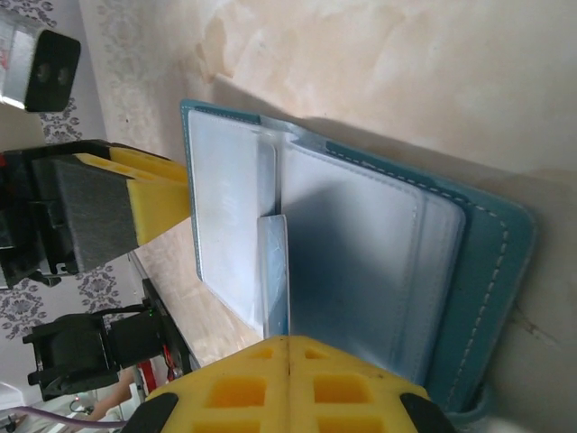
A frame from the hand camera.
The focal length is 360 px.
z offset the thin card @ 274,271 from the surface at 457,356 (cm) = 3.9
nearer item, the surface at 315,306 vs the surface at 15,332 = surface at 315,306
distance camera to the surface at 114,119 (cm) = 49.9
